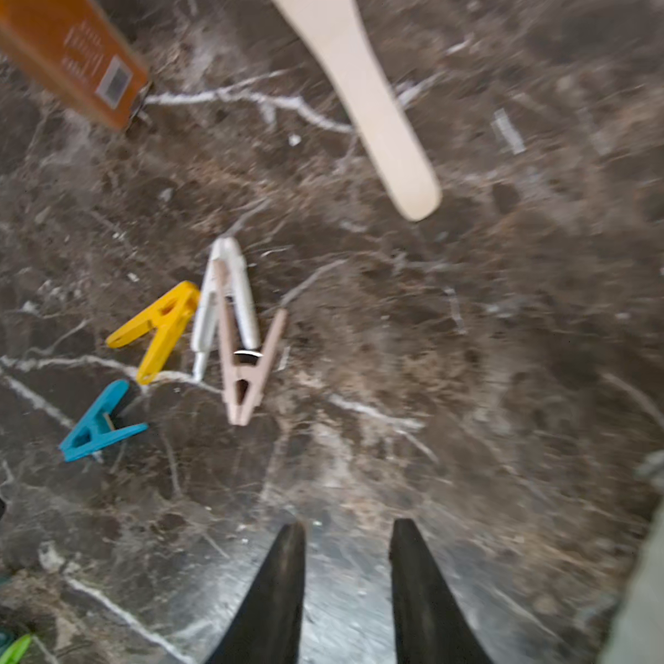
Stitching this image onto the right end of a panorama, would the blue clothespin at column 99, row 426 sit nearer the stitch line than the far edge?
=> yes
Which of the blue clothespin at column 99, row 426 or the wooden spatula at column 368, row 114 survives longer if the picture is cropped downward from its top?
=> the blue clothespin
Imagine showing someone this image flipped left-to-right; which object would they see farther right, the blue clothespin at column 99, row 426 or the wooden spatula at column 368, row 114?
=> the blue clothespin
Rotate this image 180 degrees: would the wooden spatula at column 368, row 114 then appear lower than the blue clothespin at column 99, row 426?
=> yes
